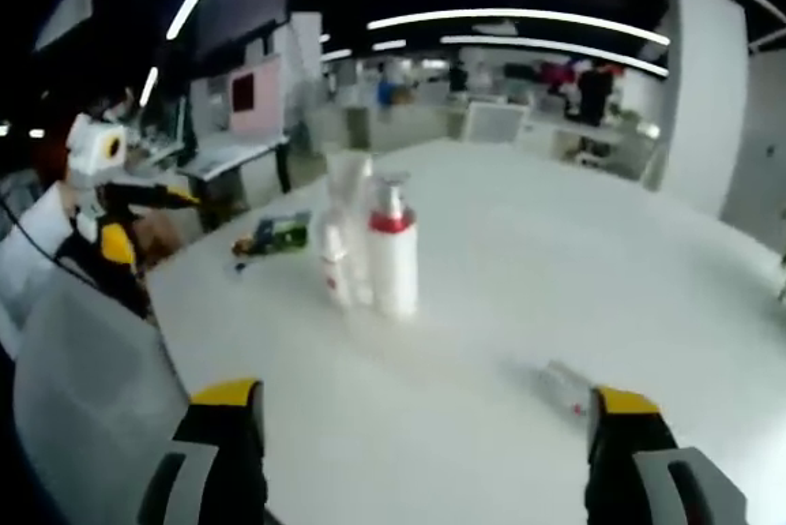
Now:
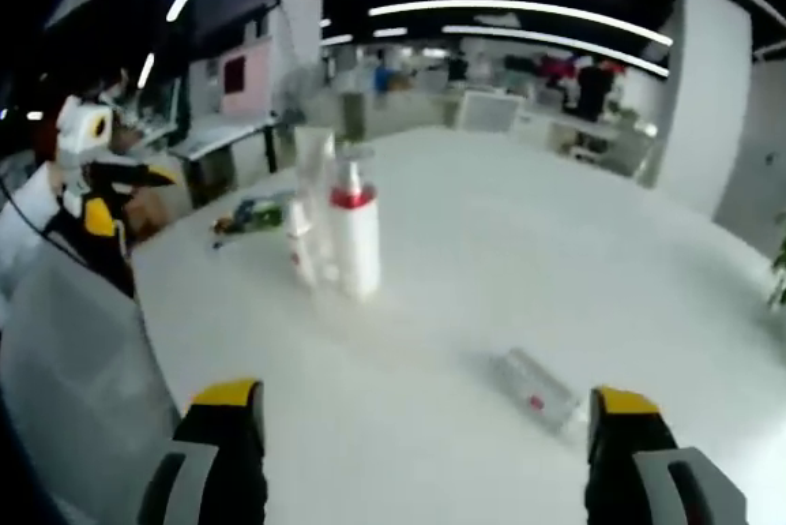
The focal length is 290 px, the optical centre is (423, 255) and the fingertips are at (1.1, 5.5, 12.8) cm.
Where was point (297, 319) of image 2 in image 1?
[329, 339]
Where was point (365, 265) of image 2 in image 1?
[404, 286]
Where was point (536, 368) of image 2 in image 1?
[575, 378]
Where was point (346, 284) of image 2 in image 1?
[382, 304]
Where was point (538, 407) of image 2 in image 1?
[580, 414]
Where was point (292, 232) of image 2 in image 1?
[327, 257]
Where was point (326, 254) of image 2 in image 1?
[360, 276]
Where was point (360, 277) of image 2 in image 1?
[397, 298]
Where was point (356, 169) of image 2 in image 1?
[397, 194]
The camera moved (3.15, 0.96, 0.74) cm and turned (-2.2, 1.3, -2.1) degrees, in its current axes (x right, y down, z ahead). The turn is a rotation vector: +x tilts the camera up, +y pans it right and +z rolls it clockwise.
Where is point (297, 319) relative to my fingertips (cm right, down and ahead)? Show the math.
In image 1: (329, 339)
Lens distortion: too large to triangulate
Depth ≈ 29.4 cm
Right of the camera ≈ -13.9 cm
Down from the camera ≈ 7.1 cm
Offset = (right, down, depth) - fingertips = (-13.9, 7.1, 29.4) - (1.1, 5.5, 12.8) = (-15.0, 1.6, 16.6) cm
Between the fingers? no
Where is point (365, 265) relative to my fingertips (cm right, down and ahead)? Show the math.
In image 1: (404, 286)
Lens distortion: small
Corrected for the turn = (404, 286) rotated by (2.2, -1.3, 2.1) degrees = (397, 274)
Disparity in x = 397 - 365 = 32 px
Pixels from centre = 397 - 423 = -26 px
Depth = (focal length * move right - pixels from centre * move ahead) / disparity = (290 * 3.15 - (-26) * 0.74) / 32 = (913.5 - (-19.24)) / 32 = 932.74 / 32 = 29.1 cm
Right of the camera = (x - centre x) * depth / focal length = (365 - 423) * 29.1 / 290 = -5.8 cm
Down from the camera = (y - centre y) * depth / focal length = (265 - 255) * 29.1 / 290 = 1.0 cm
Offset = (right, down, depth) - fingertips = (-5.8, 1.0, 29.1) - (1.1, 5.5, 12.8) = (-6.9, -4.5, 16.3) cm
Between the fingers? no
